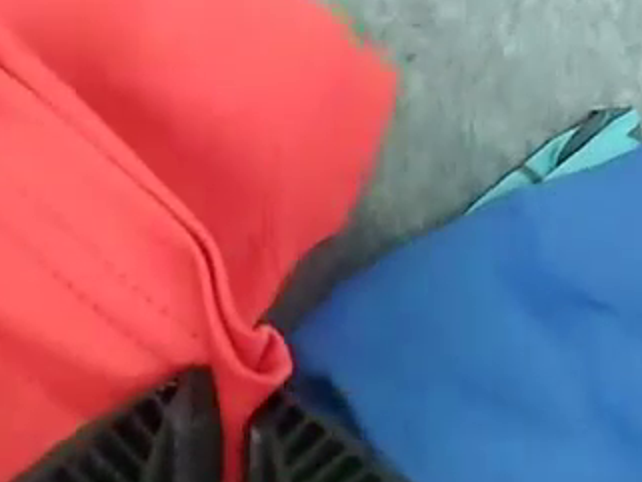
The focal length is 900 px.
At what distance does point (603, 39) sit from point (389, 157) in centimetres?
10.0

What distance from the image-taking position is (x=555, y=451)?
0.27 metres

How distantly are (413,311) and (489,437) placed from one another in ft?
0.14

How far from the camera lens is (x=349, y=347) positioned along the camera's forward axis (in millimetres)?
240

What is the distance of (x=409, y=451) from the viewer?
23.7 cm

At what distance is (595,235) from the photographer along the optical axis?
0.28 metres

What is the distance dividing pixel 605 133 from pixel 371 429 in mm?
133

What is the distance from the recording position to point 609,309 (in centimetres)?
27.8

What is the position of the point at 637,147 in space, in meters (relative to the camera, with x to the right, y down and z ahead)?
(0.100, -0.030, 0.292)

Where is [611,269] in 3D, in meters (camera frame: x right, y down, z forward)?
(0.088, 0.009, 0.279)

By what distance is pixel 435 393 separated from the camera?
24.4 centimetres

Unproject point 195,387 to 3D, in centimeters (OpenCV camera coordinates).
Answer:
(-1.9, 2.2, 13.2)

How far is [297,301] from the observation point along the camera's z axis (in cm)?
27.7

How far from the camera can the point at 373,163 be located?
28.5cm

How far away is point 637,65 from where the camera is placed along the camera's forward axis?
1.107 ft
